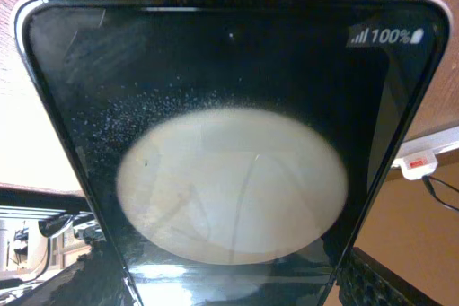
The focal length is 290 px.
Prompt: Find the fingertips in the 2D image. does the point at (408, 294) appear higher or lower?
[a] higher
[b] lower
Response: b

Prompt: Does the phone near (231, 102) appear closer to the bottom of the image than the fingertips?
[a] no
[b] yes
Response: a

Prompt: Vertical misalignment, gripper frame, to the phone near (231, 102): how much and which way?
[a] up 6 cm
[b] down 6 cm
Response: a

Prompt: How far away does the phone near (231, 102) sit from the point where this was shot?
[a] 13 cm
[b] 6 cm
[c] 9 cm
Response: b

